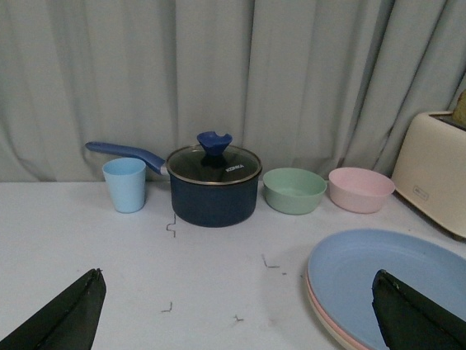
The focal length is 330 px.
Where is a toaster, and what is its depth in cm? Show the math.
Pixel: (428, 177)
Opposite edges: (428, 112), (428, 216)
Size in pixels = 216 - 112 = 104 px
True size: about 19.5 cm
Distance from the camera = focal length * true size / size in pixels = 330 * 19.5 / 104 = 61.9 cm
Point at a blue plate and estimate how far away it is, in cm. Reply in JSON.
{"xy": [345, 262], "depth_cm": 47.7}
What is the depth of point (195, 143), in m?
0.66
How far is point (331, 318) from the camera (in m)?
0.36
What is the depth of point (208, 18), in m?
0.53
